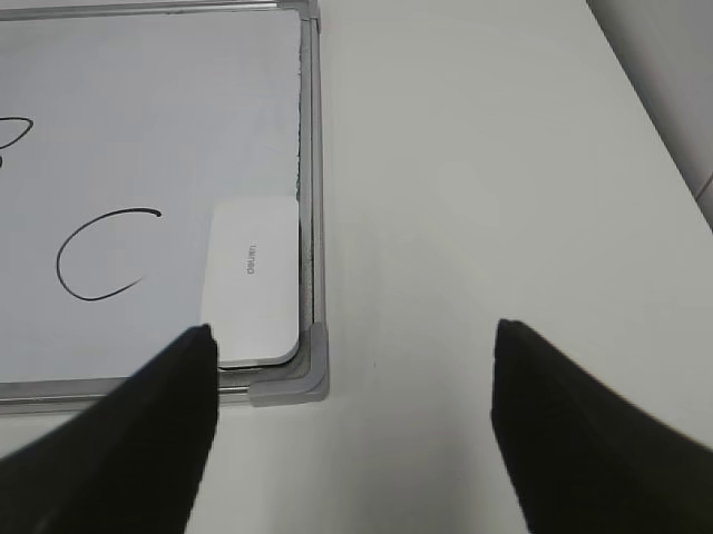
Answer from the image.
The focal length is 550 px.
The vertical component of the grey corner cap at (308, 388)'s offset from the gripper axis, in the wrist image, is 14.4 cm down.
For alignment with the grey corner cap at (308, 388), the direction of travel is left.
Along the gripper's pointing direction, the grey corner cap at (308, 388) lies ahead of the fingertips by 16.9 cm.
